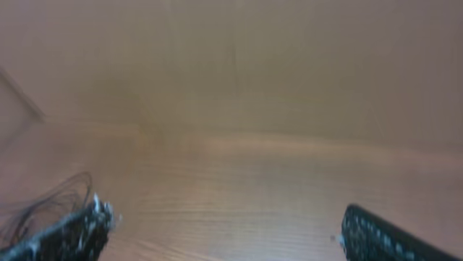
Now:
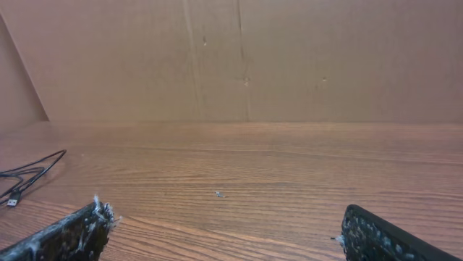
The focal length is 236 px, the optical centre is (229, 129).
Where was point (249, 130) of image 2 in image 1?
[244, 144]
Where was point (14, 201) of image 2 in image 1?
hidden
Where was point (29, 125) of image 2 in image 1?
[27, 127]
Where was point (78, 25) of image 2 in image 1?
[58, 44]
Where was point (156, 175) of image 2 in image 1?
[176, 204]
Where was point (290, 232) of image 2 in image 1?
[281, 260]
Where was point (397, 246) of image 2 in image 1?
on the gripper
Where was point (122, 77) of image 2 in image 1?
[117, 92]
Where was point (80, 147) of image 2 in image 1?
[96, 165]
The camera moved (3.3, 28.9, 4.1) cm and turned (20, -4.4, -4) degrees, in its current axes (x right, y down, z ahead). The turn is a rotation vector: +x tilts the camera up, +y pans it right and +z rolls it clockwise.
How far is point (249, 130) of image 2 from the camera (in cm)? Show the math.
Same point in image 1: (244, 144)
Lens distortion: small
With the camera's turn undone = (244, 144) rotated by (-20, 4.4, 4) degrees = (260, 235)
Parallax in y = 235 − 130 = 105 px
Pixels from centre = 235 − 129 = 106 px
Depth = (focal length × move down − pixels from centre × move ahead) ÷ parallax = (236 × 28.9 − 106 × 4.1) ÷ 105 = (6820.4 − 434.6) ÷ 105 = 6385.8 ÷ 105 = 60.8 cm
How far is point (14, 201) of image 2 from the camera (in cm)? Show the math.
Same point in image 1: hidden, so can't triangulate
Estimated depth ≈ 44.4 cm
